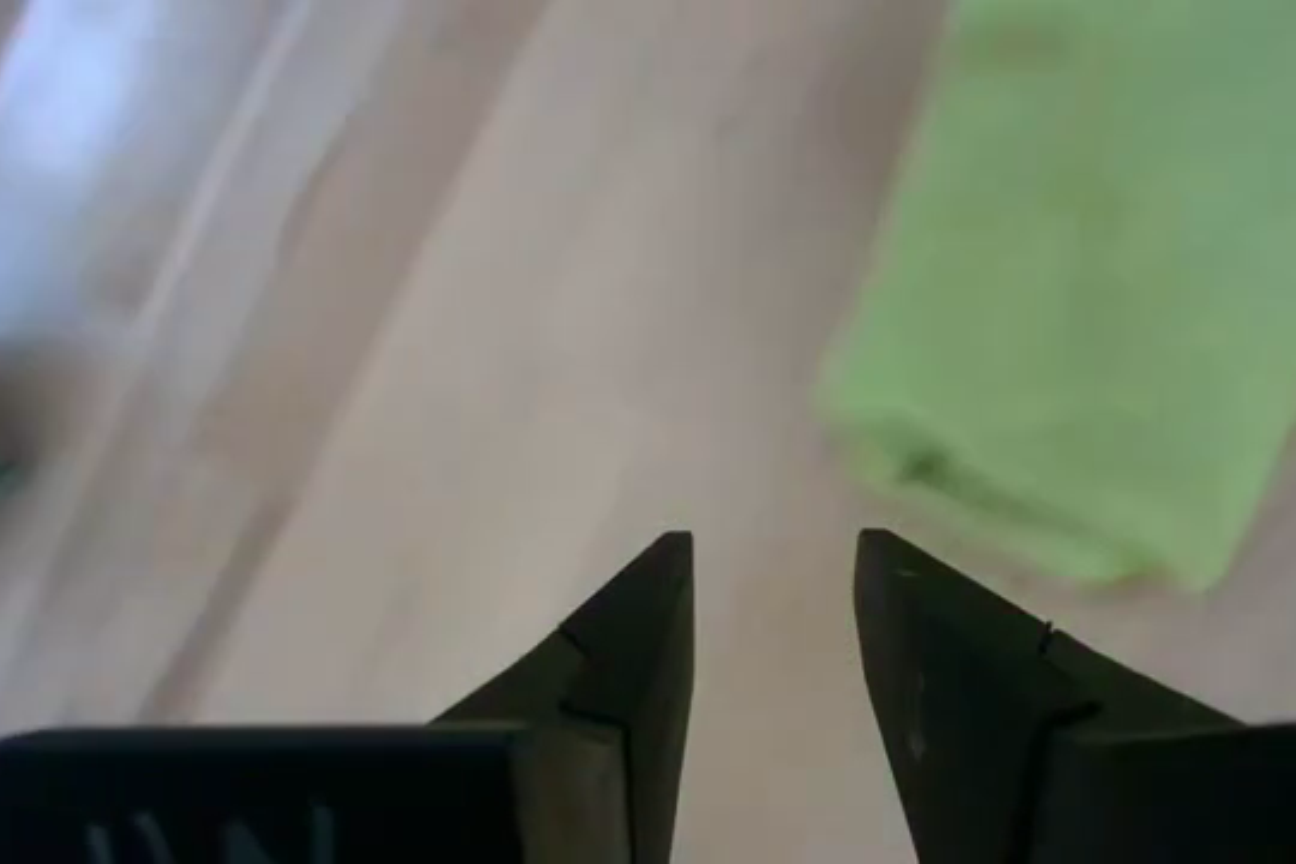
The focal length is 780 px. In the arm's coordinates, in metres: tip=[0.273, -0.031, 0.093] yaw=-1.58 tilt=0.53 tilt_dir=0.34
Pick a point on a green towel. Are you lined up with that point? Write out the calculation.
Green towel: at (1071, 361)
Where the gripper would land: (813, 566)
Gap right in the picture ≈ 0.068 m
Gap up in the picture ≈ 0.053 m
Picture right, in the arm's axes = (cos(yaw), sin(yaw)) = (cos(-1.58), sin(-1.58)) = (-0.009, -1.000)
Picture up, in the arm's axes = (-sin(yaw), cos(yaw)) = (1.000, -0.009)
Move = gap right · picture right + gap up · picture up = 0.068 · (-0.009, -1.000) + 0.053 · (1.000, -0.009) = (0.052, -0.068) m
Goal = tip + move = (0.273, -0.031) + (0.052, -0.068) = (0.325, -0.099) m
Distance to move = √(0.052² + (-0.068)²) = 0.086 m
Lined up (within 0.02 m)? 0.086 ≥ 0.02, so no
